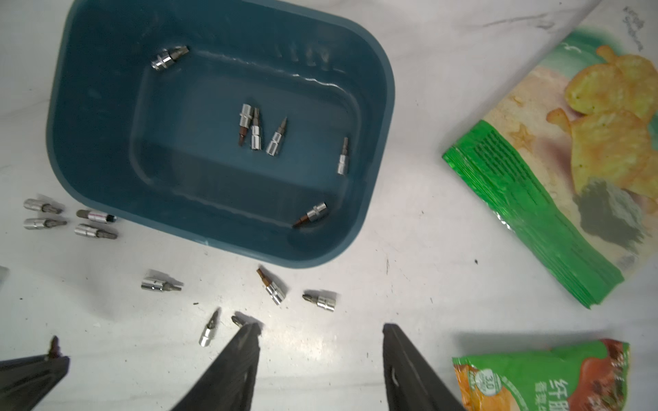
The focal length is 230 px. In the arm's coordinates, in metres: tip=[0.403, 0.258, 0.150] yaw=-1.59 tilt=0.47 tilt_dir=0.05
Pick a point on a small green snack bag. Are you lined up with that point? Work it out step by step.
Small green snack bag: pixel (567, 378)
Where the gripper would land: (328, 261)
Gap right in the image ≈ 0.208 m
Gap up in the image ≈ -0.087 m
Image right, in the arm's axes = (cos(yaw), sin(yaw)) = (cos(-1.59), sin(-1.59)) = (-0.019, -1.000)
Image up, in the arm's axes = (-sin(yaw), cos(yaw)) = (1.000, -0.019)
Move = gap right × image right + gap up × image up = 0.208 × (-0.019, -1.000) + (-0.087) × (1.000, -0.019) = (-0.091, -0.206) m
New position = tip + move = (0.403, 0.258) + (-0.091, -0.206) = (0.312, 0.052) m
Length of the move = √((-0.091)² + (-0.206)²) = 0.225 m
Lined up (within 0.02 m)? 0.225 ≥ 0.02, so no
